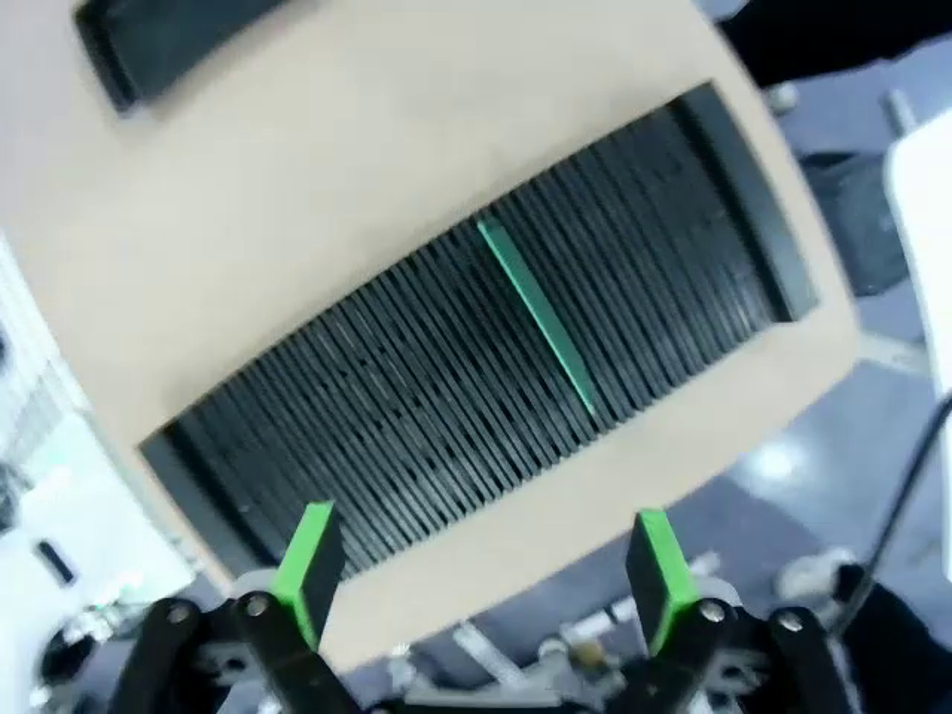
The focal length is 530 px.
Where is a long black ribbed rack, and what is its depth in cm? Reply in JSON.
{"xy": [421, 397], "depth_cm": 35.6}
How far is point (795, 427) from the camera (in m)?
1.37
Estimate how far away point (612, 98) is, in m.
0.34
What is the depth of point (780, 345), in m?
0.38
